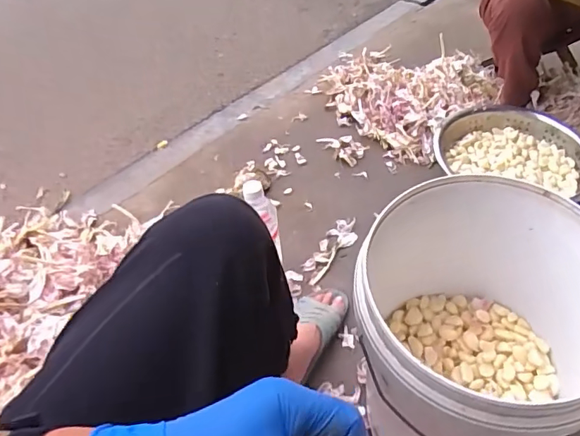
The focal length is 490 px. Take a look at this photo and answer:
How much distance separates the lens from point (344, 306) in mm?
885

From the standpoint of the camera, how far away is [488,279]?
0.716 metres

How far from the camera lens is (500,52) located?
3.517 ft

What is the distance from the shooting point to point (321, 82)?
1.398 meters

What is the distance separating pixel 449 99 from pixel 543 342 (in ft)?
2.244

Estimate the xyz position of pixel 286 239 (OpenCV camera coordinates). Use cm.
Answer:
(-0.4, 4.3, 103.4)

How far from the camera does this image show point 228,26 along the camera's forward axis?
159.1 cm

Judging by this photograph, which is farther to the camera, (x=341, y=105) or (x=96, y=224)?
(x=341, y=105)

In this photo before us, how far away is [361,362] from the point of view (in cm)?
82.9

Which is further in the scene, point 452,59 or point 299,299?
point 452,59

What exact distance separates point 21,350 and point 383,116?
2.886 feet

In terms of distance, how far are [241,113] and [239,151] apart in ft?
0.488

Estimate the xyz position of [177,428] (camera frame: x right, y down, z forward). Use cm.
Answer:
(-6.2, 11.9, 30.1)

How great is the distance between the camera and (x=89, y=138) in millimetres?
1303

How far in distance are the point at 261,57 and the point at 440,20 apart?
0.660 m

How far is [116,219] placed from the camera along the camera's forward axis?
1086 mm

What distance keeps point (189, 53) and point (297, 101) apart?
1.903ft

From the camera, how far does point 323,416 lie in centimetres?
30.1

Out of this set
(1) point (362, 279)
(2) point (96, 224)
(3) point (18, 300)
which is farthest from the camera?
(2) point (96, 224)

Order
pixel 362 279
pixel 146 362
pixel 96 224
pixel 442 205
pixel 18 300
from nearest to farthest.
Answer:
1. pixel 146 362
2. pixel 362 279
3. pixel 442 205
4. pixel 18 300
5. pixel 96 224

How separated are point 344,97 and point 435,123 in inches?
11.60

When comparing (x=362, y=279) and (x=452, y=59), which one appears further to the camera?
(x=452, y=59)

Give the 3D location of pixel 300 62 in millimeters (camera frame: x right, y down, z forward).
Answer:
(34, -485, 1491)
